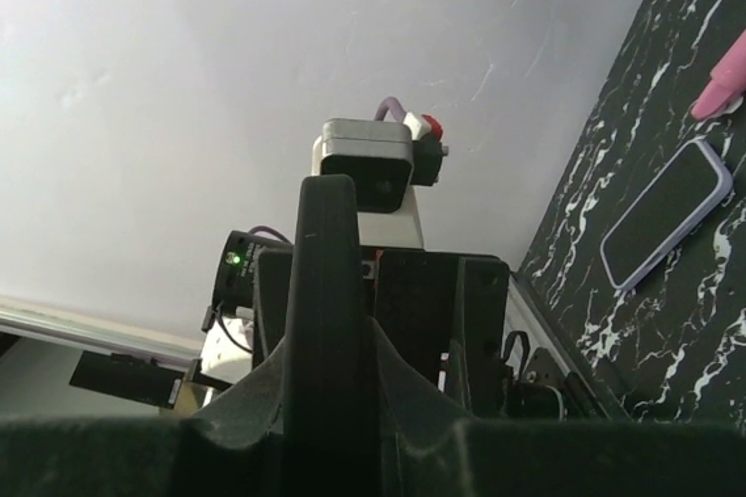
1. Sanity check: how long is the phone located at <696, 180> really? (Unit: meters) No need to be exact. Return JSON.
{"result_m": 0.15}
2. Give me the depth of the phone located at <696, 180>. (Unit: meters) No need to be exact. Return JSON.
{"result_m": 0.46}
